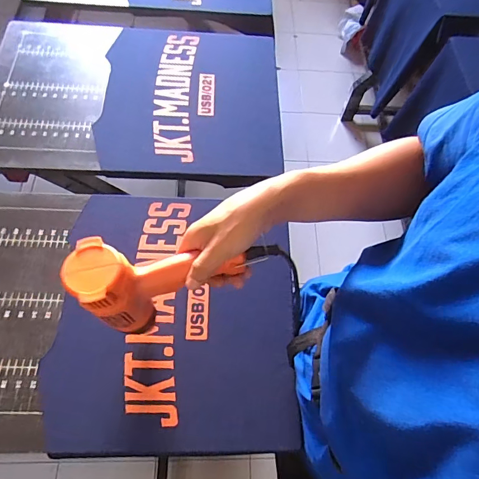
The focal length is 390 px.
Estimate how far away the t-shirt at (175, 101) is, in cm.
81.4
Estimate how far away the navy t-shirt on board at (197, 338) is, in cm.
59.3
